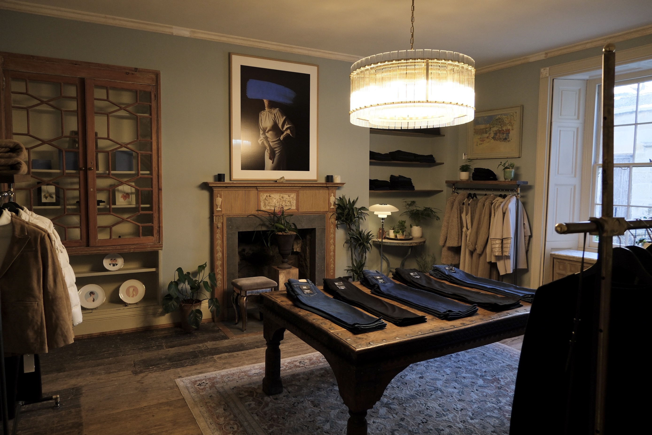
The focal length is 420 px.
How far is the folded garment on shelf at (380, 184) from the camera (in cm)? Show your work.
Edges: (369, 184), (390, 184)
True size ≈ 28.1 cm
Apparent size = 390 − 369 = 21 px
Distance = focal length × true size ÷ apparent size = 420 × 28.1 ÷ 21 = 562.0 cm
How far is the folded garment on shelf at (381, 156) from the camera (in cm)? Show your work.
Edges: (369, 155), (390, 157)
True size ≈ 29.6 cm
Apparent size = √((390 − 369)² + (157 − 155)²) = 21 px
Distance = focal length × true size ÷ apparent size = 420 × 29.6 ÷ 21 = 592.0 cm
